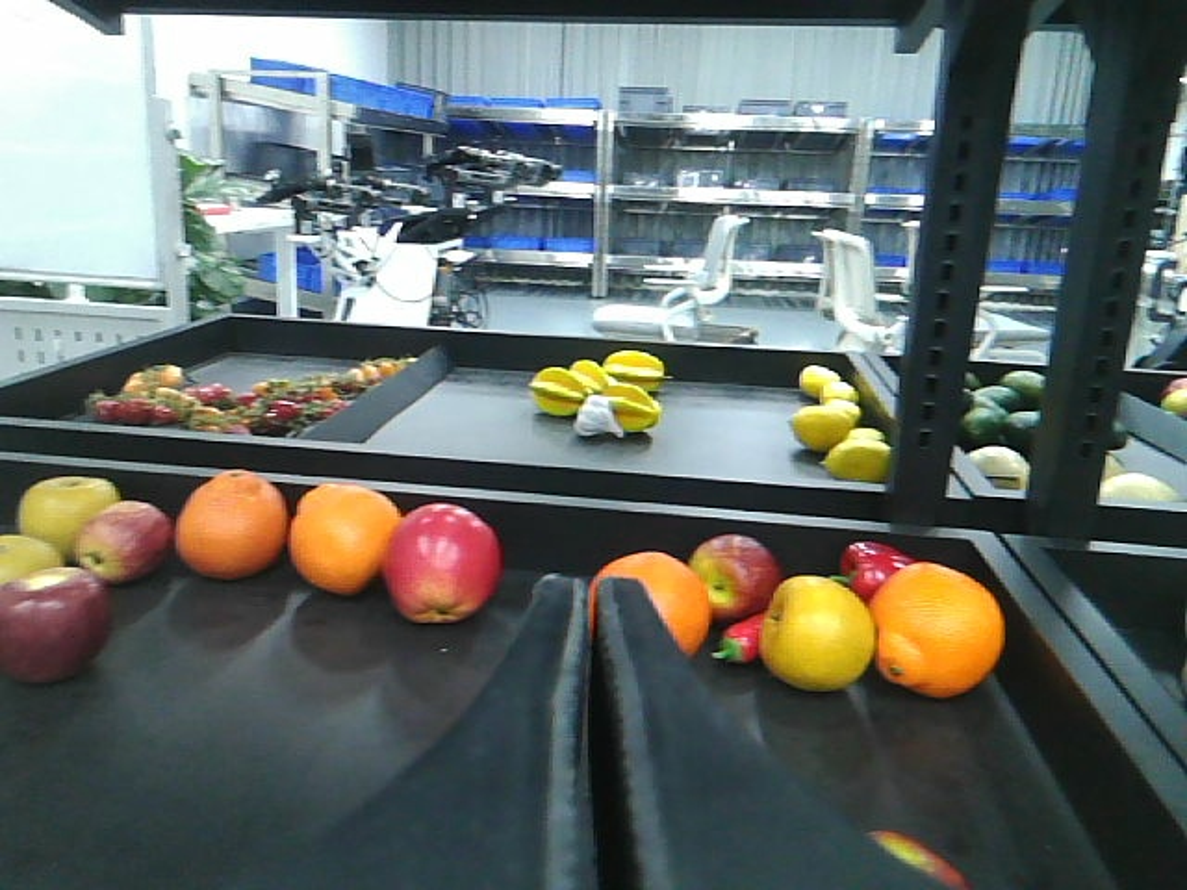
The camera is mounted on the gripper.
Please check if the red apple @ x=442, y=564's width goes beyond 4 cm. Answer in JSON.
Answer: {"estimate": true}
